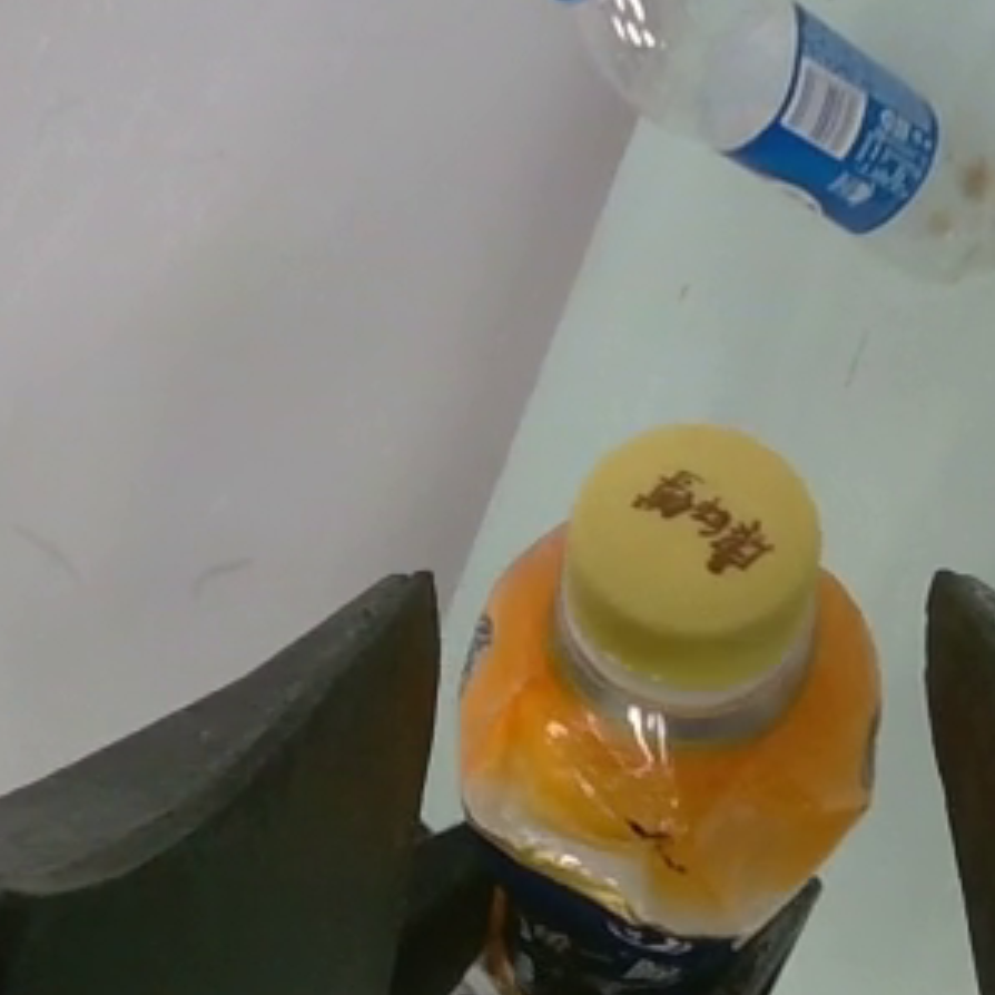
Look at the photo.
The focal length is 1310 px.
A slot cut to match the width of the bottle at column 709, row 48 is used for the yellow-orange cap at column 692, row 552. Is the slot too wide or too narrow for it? too wide
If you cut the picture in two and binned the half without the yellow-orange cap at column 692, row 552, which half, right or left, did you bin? left
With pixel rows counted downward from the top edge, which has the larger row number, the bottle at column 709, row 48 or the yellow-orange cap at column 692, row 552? the yellow-orange cap
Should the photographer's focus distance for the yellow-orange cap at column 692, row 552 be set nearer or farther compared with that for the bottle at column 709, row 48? nearer
